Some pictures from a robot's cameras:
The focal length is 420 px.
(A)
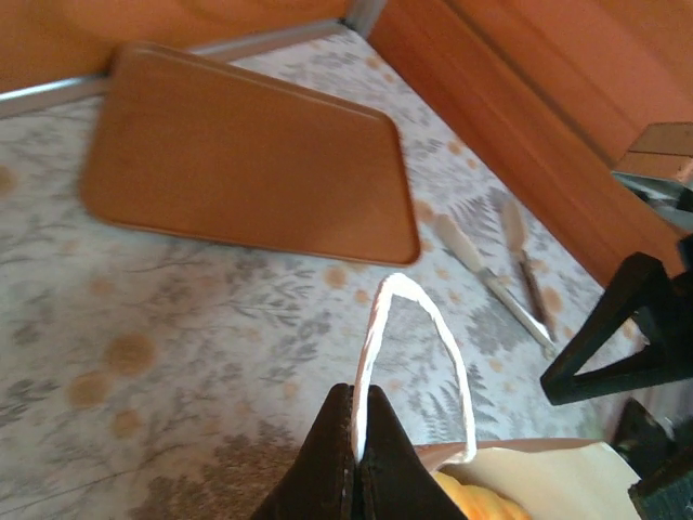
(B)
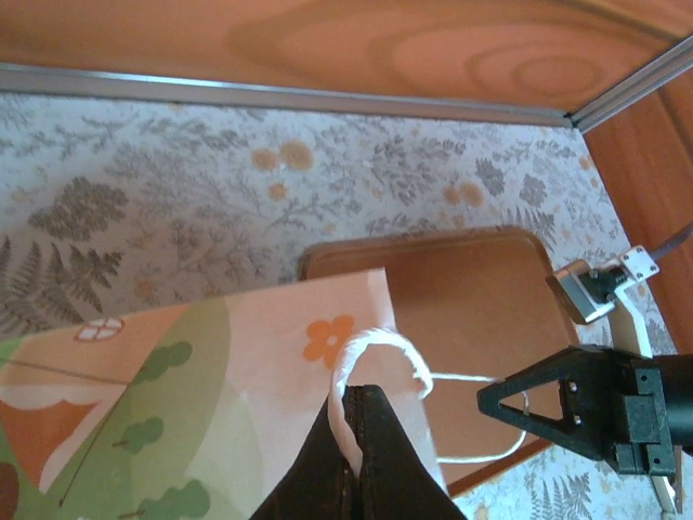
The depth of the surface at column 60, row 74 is 39.4 cm.
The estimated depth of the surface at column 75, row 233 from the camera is 35.0 cm.
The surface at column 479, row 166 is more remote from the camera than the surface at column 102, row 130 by 23.4 cm.
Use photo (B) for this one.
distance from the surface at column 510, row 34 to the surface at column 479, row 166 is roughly 17.6 cm
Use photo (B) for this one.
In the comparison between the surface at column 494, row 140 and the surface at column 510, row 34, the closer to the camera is the surface at column 510, row 34.
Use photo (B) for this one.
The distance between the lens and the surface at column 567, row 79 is 71.0 cm.
